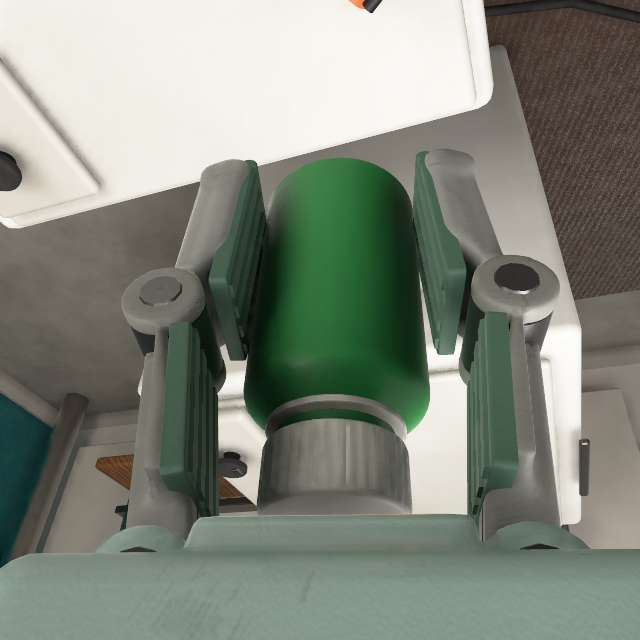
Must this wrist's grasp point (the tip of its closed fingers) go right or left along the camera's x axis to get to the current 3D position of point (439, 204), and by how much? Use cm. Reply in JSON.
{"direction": "right", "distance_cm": 2.1}

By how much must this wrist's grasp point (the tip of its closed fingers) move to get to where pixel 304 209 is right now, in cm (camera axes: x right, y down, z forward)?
(-0.8, -0.5, -0.1)

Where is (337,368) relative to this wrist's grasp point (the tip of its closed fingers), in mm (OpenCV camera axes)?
(-1, 30, -28)

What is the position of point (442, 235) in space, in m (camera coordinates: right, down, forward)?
(0.024, -0.017, 0.112)

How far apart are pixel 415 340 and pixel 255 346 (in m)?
0.033

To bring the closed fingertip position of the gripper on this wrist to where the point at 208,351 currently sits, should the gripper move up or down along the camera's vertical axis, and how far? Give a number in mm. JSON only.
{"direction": "down", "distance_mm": 27}

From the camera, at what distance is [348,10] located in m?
0.537

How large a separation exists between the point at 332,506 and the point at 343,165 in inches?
3.21

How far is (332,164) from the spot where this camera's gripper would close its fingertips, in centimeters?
1.9

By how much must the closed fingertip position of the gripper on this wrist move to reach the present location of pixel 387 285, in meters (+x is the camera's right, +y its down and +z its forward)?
(0.010, 0.014, -0.015)

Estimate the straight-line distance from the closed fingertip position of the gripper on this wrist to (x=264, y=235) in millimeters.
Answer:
22

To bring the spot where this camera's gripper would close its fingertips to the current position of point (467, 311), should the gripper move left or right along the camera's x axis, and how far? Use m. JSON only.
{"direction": "right", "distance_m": 0.024}

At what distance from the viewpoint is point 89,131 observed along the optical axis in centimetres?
66.2

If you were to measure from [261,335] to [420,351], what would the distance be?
0.108 feet

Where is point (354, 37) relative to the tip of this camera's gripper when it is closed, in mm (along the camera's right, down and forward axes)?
(29, -255, 422)

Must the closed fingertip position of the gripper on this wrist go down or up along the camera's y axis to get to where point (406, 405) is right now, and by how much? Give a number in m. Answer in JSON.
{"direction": "down", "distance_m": 0.038}

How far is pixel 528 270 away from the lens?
10.1cm

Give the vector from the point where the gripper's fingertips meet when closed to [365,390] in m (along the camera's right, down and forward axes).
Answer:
(0.004, 0.034, -0.027)

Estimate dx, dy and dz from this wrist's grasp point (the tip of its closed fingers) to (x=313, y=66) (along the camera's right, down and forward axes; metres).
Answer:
(-0.011, -0.238, 0.448)

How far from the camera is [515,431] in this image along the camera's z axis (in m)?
0.080
